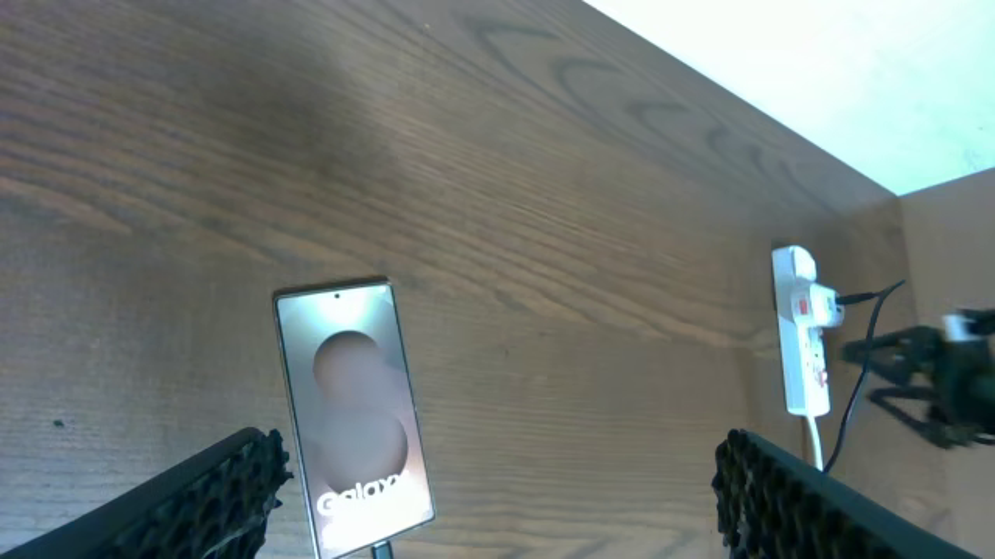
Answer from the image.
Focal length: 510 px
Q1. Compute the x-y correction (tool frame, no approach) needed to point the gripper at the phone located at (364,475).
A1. 8.7 cm to the left, then 18.0 cm down

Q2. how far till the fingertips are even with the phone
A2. Approx. 16.1 cm

